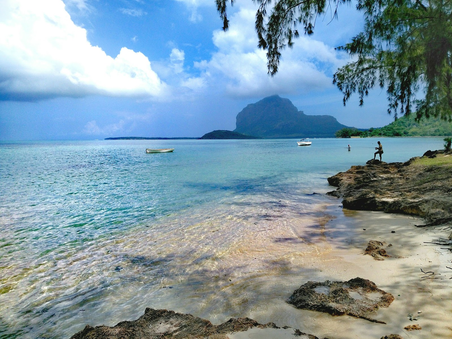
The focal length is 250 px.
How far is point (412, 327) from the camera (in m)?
2.906
